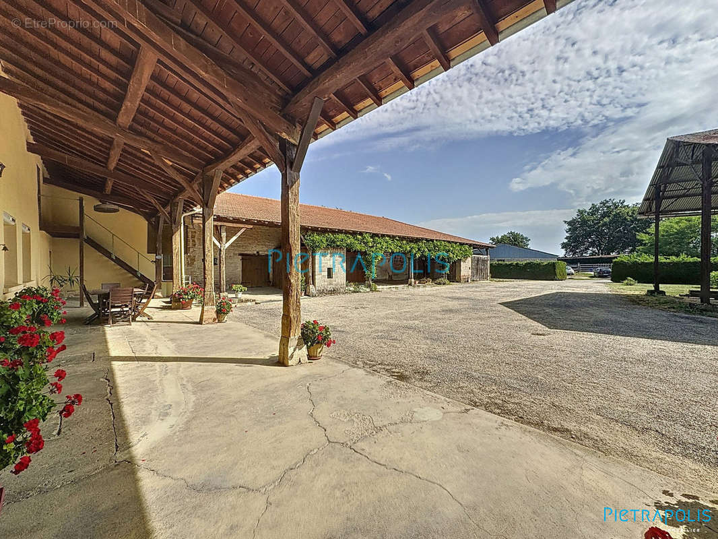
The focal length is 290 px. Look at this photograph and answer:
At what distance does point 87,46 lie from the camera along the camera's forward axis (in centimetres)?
338

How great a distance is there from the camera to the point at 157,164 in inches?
251

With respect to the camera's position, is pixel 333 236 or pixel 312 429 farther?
pixel 333 236

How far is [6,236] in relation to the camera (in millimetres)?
5324

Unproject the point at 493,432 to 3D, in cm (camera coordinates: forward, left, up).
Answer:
(222, -103, -126)

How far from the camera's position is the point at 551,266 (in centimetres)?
2500

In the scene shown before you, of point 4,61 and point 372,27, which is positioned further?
point 4,61

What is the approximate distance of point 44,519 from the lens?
1.45m

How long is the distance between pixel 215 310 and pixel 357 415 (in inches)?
201

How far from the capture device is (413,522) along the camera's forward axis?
1.44m

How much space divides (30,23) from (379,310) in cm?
791

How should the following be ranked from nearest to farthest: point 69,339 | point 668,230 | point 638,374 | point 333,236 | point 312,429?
point 312,429
point 638,374
point 69,339
point 333,236
point 668,230

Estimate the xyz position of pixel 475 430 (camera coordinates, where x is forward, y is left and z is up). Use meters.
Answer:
(2.24, -0.90, -1.25)

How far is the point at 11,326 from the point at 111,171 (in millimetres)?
7257

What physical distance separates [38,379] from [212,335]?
3887 millimetres

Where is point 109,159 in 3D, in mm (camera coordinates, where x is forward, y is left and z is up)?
(6531, 5640, 2489)

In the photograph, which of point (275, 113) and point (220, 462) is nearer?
point (220, 462)

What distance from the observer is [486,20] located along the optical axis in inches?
85.0

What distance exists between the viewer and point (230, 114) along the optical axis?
4.27 meters

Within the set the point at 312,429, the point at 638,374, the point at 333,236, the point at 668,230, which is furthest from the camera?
the point at 668,230

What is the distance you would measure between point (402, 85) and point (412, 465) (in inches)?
139

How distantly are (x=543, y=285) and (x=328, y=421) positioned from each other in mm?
20083

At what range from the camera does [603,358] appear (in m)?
3.97
